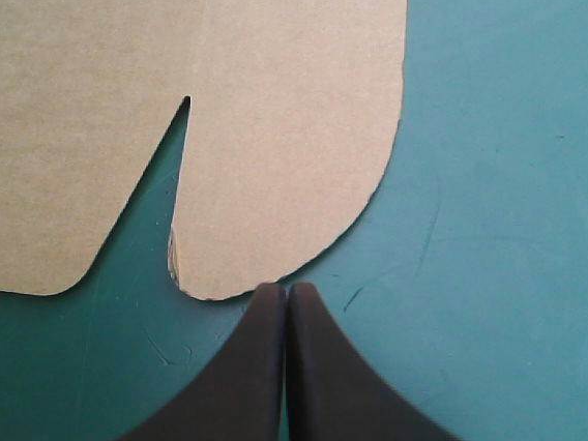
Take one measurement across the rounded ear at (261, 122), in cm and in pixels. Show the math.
Actual size ≈ 9.1 cm
Endpoints: (191, 112), (392, 143)
Size in the image = √((392 - 191)² + (143 - 112)²) = 203 px
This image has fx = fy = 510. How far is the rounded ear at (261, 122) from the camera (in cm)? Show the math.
Depth = focal length · actual size / size in the image = 510 · 9.1 / 203 = 22.9 cm
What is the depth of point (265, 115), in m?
0.231
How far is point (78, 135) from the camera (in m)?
0.234
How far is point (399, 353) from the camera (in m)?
0.196
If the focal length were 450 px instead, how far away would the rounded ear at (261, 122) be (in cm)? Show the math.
Depth = focal length · actual size / size in the image = 450 · 9.1 / 203 = 20.2 cm
